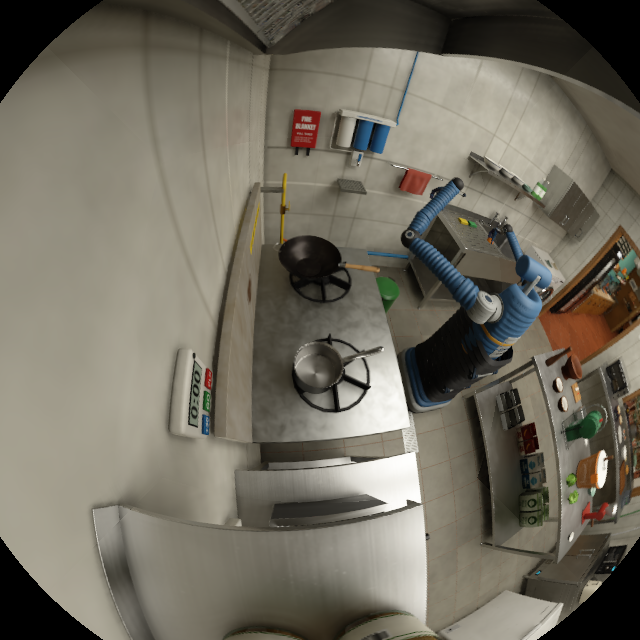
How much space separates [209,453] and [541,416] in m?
3.400

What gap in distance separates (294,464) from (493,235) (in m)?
2.314

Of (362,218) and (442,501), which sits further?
(362,218)

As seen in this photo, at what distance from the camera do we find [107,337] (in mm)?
158

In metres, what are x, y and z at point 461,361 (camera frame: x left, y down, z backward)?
(-0.835, 0.245, -1.185)

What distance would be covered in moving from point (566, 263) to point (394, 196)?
308.7 centimetres

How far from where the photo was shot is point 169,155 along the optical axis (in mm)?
226

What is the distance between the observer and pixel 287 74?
0.863m

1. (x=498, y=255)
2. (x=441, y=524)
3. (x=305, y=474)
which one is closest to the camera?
(x=305, y=474)

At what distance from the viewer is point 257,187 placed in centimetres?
96.1

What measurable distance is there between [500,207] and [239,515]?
3130mm

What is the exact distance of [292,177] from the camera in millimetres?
1572

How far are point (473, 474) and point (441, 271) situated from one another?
1.827 meters

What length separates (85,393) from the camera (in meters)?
0.118

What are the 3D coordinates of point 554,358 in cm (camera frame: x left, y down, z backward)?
(-156.2, 25.6, -97.2)

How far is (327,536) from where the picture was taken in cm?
13.8

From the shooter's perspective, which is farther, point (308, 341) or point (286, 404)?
point (308, 341)

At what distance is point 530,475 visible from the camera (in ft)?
3.705

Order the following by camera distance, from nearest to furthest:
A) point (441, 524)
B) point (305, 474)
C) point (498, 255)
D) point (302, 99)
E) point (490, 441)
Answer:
point (305, 474) < point (302, 99) < point (441, 524) < point (490, 441) < point (498, 255)

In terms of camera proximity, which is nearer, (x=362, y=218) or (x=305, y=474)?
(x=305, y=474)

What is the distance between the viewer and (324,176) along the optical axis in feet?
5.211

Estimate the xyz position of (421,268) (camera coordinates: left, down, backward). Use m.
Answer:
(-1.112, -0.564, -2.346)

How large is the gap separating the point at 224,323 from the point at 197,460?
34.4 cm
